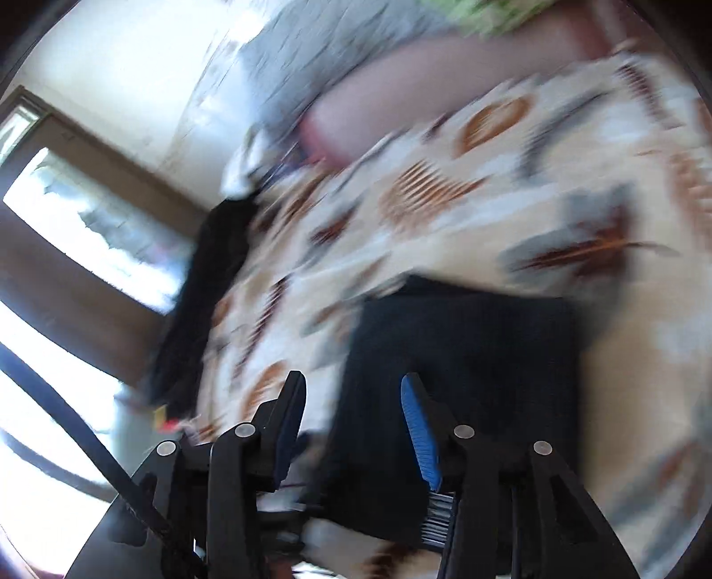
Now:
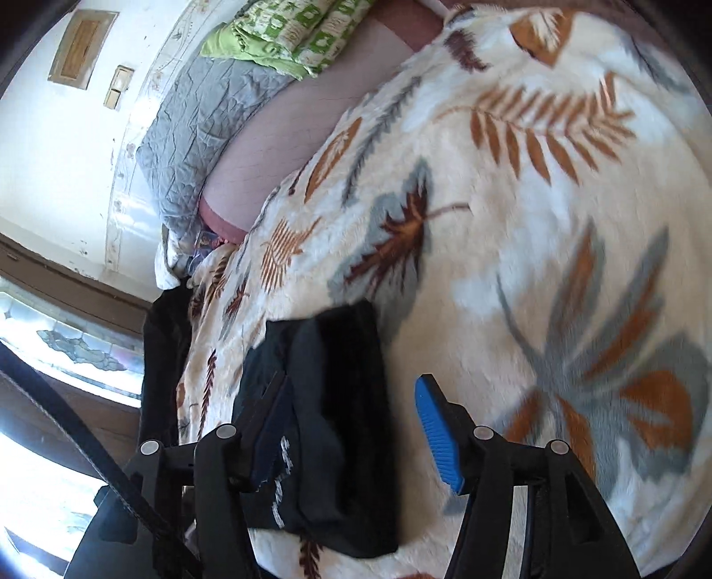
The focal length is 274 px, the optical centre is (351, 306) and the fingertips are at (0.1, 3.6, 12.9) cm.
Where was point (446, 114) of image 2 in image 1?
[652, 153]
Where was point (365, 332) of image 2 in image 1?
[560, 328]
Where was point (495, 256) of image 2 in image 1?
[699, 314]
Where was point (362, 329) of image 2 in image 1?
[557, 324]
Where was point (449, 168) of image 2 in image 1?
[659, 207]
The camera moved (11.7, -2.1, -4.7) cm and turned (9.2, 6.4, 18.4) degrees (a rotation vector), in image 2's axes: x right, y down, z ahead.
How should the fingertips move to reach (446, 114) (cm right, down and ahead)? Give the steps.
Same point in image 1: (652, 153)
Lens distortion: too large to triangulate
Estimated depth ~ 19.7 cm
Right of the camera ~ 8.8 cm
Down from the camera ~ -17.8 cm
Offset = (right, down, depth) - fingertips = (8.8, -17.8, 19.7) - (0.1, 3.6, 12.9) = (8.7, -21.4, 6.8) cm
Between the fingers? no
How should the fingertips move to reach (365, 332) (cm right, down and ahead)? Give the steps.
Same point in image 1: (560, 328)
Lens distortion: too large to triangulate
Estimated depth ~ 18.4 cm
Right of the camera = (x - centre x) * depth / focal length = (365 - 351) * 18.4 / 274 = 0.9 cm
Down from the camera = (y - centre y) * depth / focal length = (332 - 306) * 18.4 / 274 = 1.7 cm
Offset = (right, down, depth) - fingertips = (0.9, 1.7, 18.4) - (0.1, 3.6, 12.9) = (0.8, -1.9, 5.5) cm
Between the fingers? no
